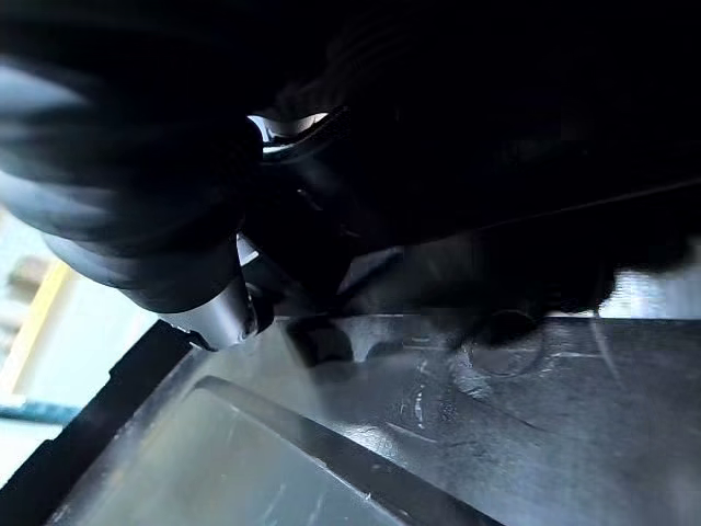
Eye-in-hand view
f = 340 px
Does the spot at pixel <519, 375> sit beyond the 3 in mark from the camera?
Yep
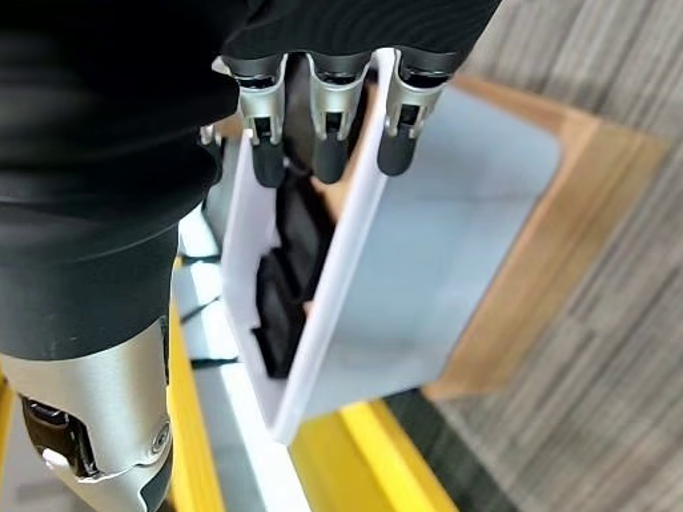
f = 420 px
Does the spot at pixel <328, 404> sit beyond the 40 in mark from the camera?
Nope
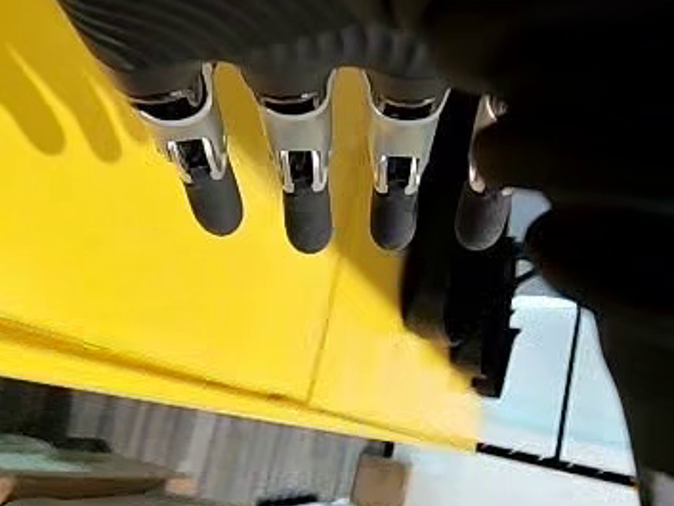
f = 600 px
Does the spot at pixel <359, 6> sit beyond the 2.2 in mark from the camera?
Yep
